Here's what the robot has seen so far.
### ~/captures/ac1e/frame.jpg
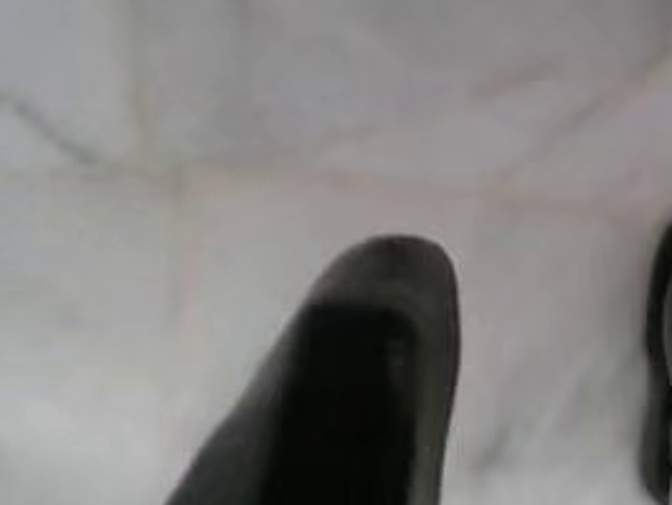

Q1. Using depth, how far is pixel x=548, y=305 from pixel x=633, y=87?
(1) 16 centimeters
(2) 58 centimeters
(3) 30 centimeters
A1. (1)

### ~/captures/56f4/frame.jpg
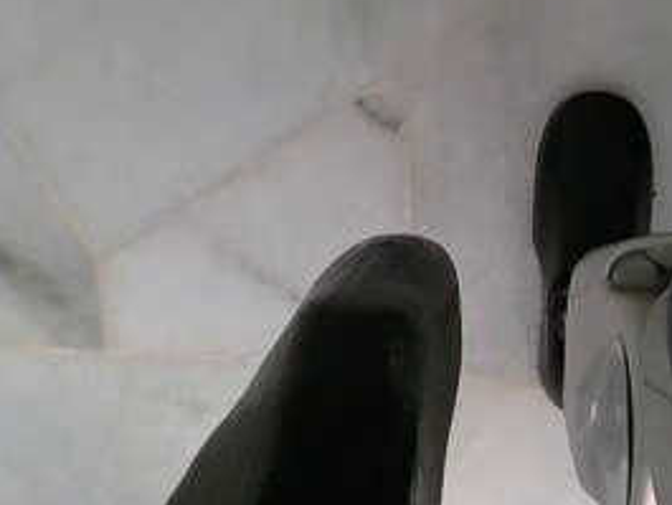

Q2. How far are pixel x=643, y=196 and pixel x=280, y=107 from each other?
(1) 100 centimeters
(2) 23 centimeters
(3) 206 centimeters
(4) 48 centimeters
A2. (2)

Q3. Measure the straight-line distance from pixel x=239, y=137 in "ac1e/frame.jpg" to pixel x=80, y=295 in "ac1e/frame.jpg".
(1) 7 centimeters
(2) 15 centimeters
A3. (2)

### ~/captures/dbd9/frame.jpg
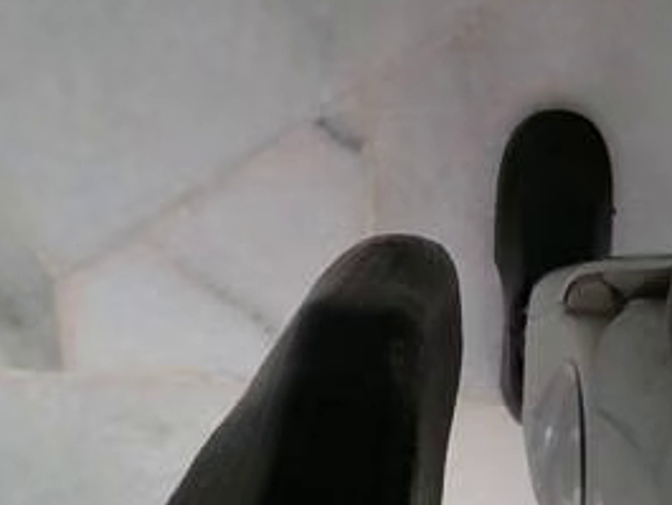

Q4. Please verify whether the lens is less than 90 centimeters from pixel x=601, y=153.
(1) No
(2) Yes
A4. (2)

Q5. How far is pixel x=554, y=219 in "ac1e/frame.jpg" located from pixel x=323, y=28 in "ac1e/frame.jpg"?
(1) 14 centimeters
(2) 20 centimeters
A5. (2)

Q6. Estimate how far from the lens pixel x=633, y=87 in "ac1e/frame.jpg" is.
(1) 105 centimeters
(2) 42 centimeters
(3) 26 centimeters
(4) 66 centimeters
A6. (4)

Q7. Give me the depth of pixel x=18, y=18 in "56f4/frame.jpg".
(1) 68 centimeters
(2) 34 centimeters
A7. (1)

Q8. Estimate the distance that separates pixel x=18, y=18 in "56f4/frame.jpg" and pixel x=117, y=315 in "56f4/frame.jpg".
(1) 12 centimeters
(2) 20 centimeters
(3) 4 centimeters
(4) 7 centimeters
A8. (2)

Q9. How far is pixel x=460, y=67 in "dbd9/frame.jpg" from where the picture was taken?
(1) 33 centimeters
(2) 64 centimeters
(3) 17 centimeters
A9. (2)

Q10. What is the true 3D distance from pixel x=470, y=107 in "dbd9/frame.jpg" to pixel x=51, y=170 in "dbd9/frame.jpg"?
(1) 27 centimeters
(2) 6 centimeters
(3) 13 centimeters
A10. (1)

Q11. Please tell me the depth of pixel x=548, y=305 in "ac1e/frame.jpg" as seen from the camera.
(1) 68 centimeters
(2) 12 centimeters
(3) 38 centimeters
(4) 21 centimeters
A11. (1)

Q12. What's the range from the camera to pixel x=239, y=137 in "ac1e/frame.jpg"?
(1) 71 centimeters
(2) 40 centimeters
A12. (1)

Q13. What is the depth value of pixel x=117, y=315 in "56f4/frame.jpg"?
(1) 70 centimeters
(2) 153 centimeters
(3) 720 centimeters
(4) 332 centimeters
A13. (1)

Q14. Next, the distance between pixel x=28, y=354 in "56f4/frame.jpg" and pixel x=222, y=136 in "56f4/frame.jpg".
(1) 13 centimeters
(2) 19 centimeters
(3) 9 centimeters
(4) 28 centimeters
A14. (2)

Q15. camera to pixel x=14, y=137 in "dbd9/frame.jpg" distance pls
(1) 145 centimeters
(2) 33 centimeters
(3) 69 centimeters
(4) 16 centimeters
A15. (3)

